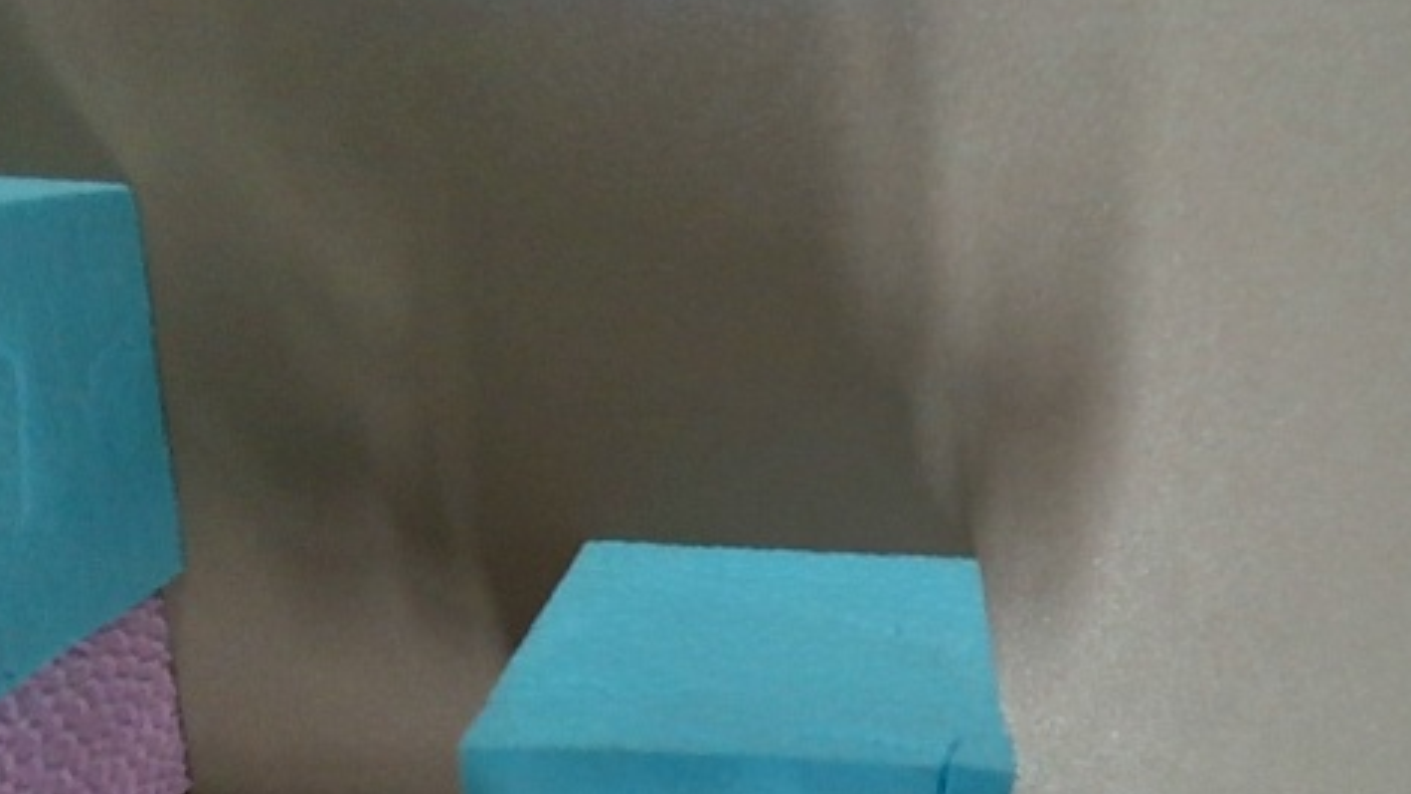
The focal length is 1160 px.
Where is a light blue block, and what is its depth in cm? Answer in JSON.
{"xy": [19, 491], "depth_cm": 14.2}
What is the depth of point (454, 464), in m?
0.17
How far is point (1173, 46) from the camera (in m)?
0.15
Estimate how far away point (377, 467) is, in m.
0.17
